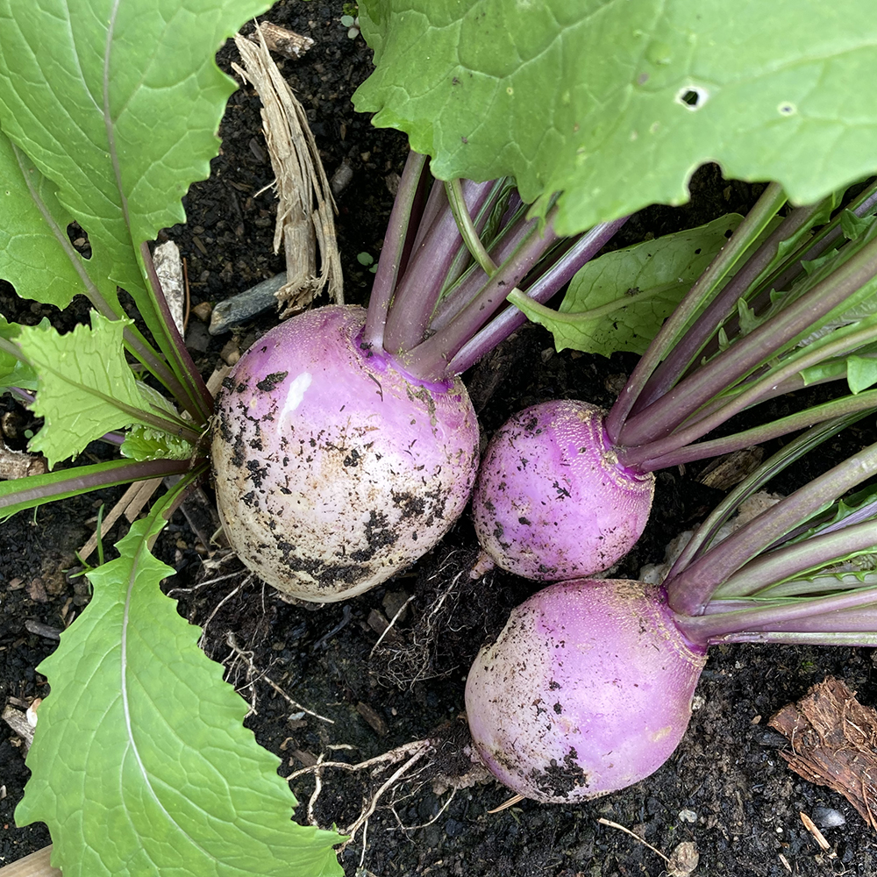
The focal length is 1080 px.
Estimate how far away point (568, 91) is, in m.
0.23
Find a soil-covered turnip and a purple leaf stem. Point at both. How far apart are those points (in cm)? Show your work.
Soil-covered turnip: pixel (377, 395), depth ≈ 29.4 cm
Purple leaf stem: pixel (693, 306), depth ≈ 28.0 cm
Difference across the image ≈ 8.5 cm
Depth difference = 29.4 - 28.0 = 1.4 cm
Total distance = √(difference across the image² + depth difference²) = √(8.5² + 1.4²) = 8.6 cm
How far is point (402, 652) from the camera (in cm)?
33.8
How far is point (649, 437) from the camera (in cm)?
30.7
